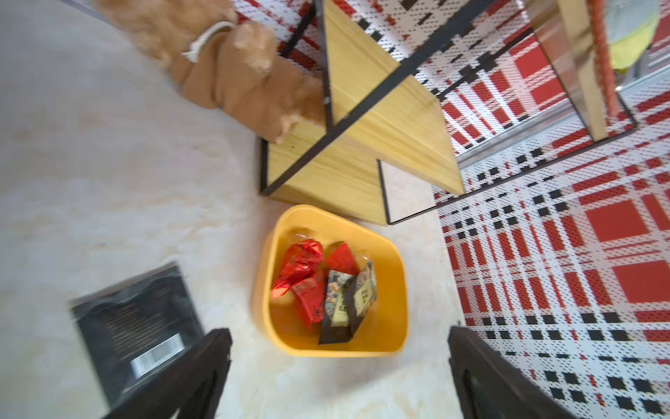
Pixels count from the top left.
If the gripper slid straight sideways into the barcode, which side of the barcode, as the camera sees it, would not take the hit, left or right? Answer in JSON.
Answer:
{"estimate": "left"}
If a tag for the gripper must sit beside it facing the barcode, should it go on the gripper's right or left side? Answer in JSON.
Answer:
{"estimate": "left"}
